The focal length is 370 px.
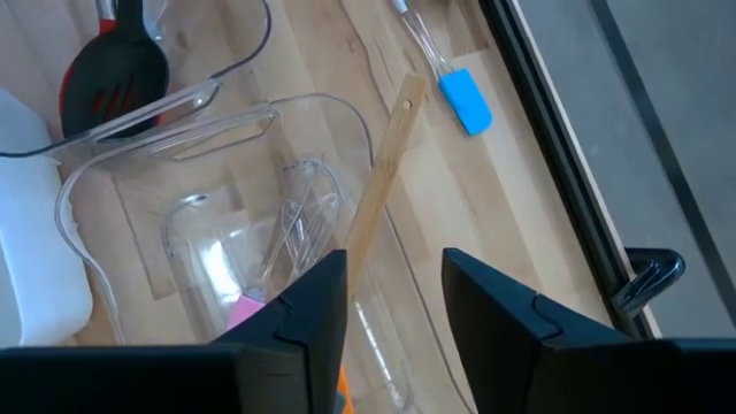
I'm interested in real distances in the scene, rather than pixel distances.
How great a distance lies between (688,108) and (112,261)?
1.914 meters

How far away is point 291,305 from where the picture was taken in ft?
0.235

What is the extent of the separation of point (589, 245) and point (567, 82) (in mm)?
1256

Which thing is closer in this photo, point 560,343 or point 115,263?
point 560,343

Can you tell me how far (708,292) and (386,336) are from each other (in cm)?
163.2

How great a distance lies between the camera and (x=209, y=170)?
0.994ft

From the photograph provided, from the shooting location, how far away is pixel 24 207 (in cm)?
22.3

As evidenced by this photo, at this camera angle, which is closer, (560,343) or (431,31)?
(560,343)

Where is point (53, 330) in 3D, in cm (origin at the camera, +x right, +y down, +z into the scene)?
(-18.8, 7.6, 22.2)

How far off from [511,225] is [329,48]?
22.8 centimetres

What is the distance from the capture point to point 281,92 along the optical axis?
12.64 inches

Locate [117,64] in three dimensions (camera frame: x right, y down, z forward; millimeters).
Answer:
(-178, -99, 265)

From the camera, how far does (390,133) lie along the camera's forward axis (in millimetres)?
220

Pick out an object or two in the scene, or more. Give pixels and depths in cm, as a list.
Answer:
- blue spatula (465, 102): 34.1 cm

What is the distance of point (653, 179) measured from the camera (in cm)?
138.0

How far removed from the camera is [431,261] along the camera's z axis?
324mm

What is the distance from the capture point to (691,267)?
135.8cm

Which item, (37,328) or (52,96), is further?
(52,96)
